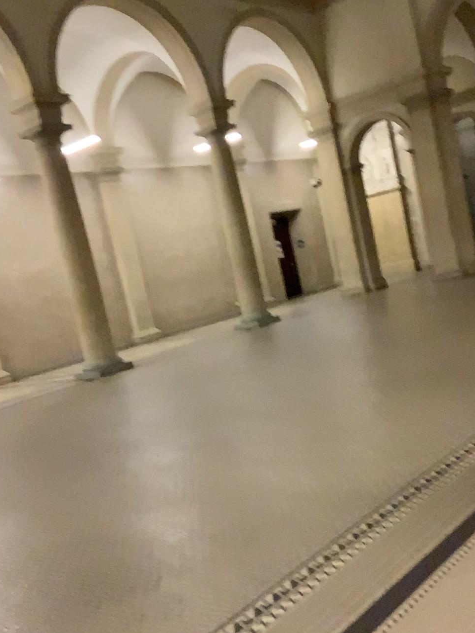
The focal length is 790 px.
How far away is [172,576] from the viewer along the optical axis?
3.70m

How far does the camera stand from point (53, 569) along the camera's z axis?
4.15 metres

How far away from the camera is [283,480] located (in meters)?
4.71

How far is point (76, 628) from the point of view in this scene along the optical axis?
3369mm

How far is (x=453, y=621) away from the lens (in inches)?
105

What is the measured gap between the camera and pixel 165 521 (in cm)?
451

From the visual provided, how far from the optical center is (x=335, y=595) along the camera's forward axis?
316 cm

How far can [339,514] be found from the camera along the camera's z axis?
13.2 ft

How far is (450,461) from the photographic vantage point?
4.50 meters
